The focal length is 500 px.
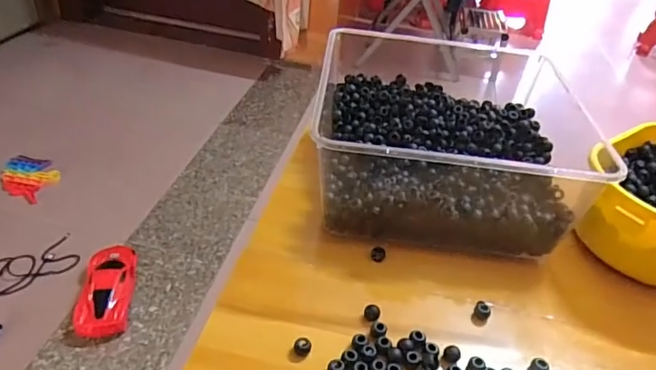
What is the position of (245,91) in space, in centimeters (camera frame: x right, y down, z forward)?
(-32.3, -36.5, 196.1)

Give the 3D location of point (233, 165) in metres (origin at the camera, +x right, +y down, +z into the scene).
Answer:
(-0.289, -0.059, 1.538)

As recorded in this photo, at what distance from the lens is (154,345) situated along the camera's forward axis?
3.359 ft

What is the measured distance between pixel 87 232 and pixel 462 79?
63.07 inches

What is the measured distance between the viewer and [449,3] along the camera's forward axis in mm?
2656

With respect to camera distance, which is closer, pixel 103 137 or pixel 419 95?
pixel 419 95

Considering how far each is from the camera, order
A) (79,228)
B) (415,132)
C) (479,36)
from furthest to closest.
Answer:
(479,36) > (79,228) > (415,132)

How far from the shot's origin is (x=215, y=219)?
1333mm

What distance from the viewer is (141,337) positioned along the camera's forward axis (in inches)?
40.54

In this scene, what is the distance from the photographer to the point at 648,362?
48.7 cm

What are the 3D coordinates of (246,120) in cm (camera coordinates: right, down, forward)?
(-28.8, -22.8, 177.1)

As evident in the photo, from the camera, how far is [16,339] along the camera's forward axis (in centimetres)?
111.2

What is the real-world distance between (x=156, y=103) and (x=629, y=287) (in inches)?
64.05

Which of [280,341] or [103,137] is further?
[103,137]

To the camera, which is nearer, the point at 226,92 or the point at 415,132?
the point at 415,132

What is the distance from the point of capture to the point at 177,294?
44.49 inches

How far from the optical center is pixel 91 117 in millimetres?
1699

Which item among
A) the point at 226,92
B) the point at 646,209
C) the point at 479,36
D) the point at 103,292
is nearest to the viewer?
the point at 646,209

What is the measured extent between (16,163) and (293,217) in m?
1.206

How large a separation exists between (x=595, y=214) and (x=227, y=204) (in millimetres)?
1015

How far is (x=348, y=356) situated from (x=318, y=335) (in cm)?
3.6

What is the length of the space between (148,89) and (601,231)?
167.1cm

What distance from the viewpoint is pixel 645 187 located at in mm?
591
